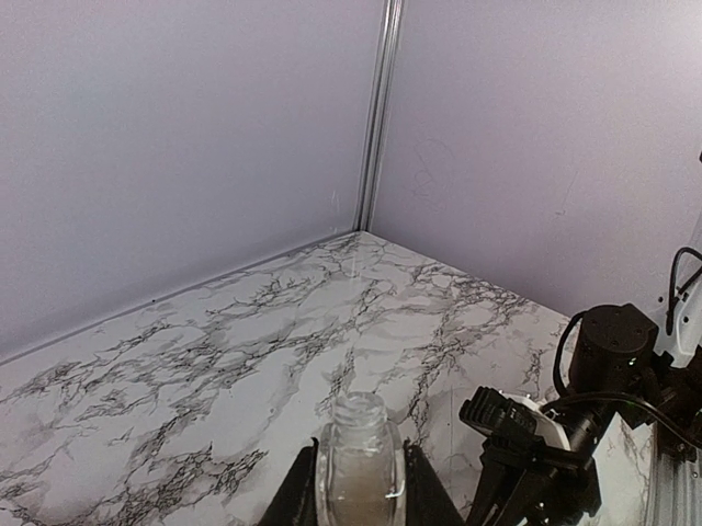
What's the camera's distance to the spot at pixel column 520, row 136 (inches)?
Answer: Roughly 26 inches from the viewpoint.
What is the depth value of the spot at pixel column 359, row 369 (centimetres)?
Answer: Its depth is about 46 centimetres.
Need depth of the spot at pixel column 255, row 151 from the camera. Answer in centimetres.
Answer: I'd say 61 centimetres.
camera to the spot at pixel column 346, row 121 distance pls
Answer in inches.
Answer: About 30 inches from the camera.
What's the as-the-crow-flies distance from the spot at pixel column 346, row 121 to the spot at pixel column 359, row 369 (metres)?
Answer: Somewhere around 0.55 metres.
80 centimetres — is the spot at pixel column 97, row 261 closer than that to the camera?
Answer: Yes
